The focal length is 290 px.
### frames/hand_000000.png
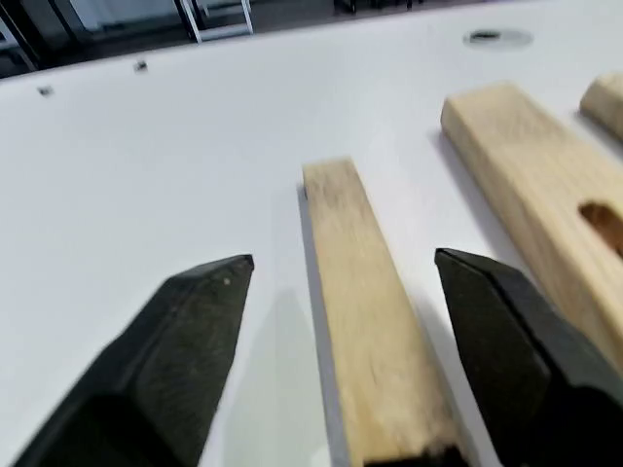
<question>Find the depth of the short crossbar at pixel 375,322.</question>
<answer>roughly 9.3 centimeters</answer>
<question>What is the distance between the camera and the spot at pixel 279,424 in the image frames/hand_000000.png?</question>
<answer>roughly 9.3 centimeters</answer>
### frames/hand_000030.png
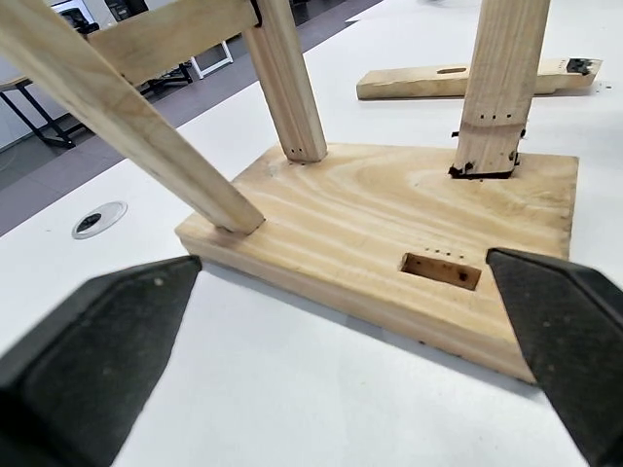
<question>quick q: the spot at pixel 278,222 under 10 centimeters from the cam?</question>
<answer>no</answer>
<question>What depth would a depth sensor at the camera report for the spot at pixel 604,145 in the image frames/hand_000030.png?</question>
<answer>roughly 22.6 centimeters</answer>
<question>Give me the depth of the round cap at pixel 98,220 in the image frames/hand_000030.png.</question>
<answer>roughly 32.7 centimeters</answer>
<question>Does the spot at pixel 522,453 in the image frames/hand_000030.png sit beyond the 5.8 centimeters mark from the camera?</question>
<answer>yes</answer>
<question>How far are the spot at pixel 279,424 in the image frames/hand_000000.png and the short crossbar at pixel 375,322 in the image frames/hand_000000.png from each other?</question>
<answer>roughly 4.4 centimeters</answer>
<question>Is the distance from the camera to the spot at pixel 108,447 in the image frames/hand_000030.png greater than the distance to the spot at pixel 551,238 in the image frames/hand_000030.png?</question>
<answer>no</answer>
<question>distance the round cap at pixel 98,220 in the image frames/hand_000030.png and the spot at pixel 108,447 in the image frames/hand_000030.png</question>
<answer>roughly 34.8 centimeters</answer>
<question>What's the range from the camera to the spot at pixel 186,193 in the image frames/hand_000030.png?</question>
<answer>roughly 17.9 centimeters</answer>
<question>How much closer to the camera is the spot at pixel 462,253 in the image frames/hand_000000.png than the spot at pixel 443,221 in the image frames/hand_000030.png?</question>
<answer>9.3 centimeters</answer>
